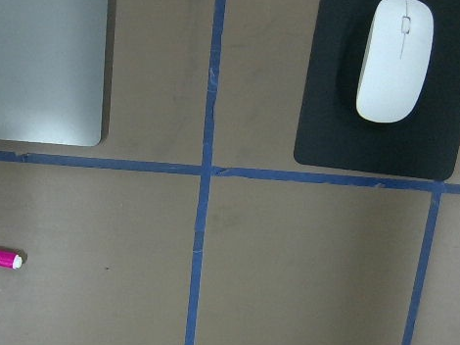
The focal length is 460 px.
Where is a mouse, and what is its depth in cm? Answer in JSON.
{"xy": [399, 42], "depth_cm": 41.0}
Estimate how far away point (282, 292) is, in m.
0.486
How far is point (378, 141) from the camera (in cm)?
45.1
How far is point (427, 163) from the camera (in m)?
0.456
